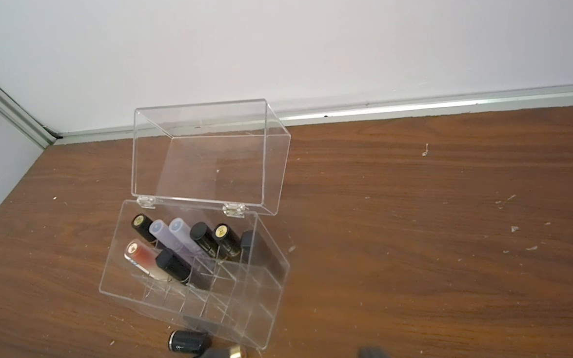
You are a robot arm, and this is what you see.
If you stretched a string from the point at (290,296) straight to the point at (337,196), how long would it be?
A. 0.131 m B. 0.036 m C. 0.019 m D. 0.069 m
A
Estimate the distance from the camera to the point at (402,246).
A. 0.691 m B. 0.355 m
B
How far away does the point at (131,55) sit from the point where this was shot?
A. 0.523 m B. 0.854 m
A
depth check: the point at (290,296) beyond the point at (86,174)?
A. Yes B. No
B
Find out if the point at (396,2) is farther than 0.2 m from the camera
A. No B. Yes
B
